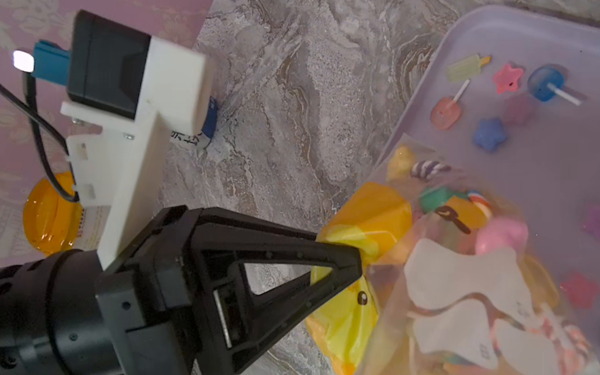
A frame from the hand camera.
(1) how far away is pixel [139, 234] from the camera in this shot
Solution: approximately 18.5 cm
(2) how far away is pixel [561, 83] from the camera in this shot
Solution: approximately 25.5 cm
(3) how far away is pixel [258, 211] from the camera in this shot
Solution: approximately 43.2 cm
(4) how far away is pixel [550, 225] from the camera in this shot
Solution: approximately 23.9 cm
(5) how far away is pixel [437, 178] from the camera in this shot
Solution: approximately 19.4 cm
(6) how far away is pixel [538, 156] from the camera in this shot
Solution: approximately 25.6 cm
